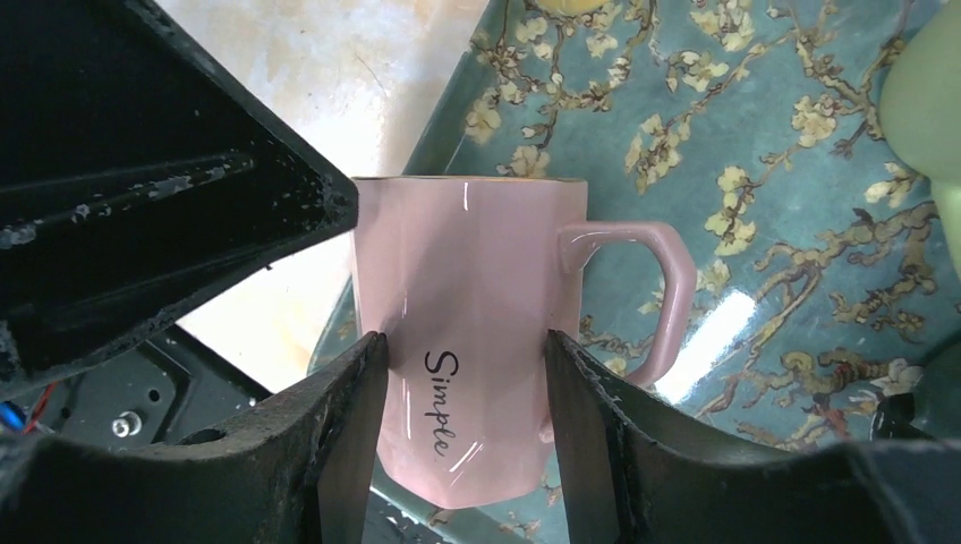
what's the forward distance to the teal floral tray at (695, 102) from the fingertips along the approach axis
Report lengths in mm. About 98 millimetres, forward only.
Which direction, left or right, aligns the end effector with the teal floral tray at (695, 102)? Right, no doubt.
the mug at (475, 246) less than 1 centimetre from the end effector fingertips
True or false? false
